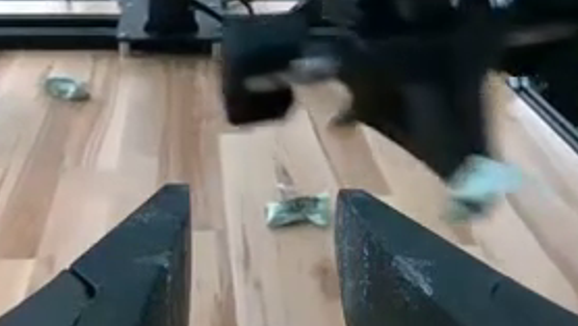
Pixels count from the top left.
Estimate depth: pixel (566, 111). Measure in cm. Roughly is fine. 87 cm
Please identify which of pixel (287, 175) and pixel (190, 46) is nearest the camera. pixel (287, 175)
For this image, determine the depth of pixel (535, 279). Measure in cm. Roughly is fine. 47 cm
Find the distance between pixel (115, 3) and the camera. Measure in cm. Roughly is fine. 87 cm
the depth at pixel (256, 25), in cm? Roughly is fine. 30 cm
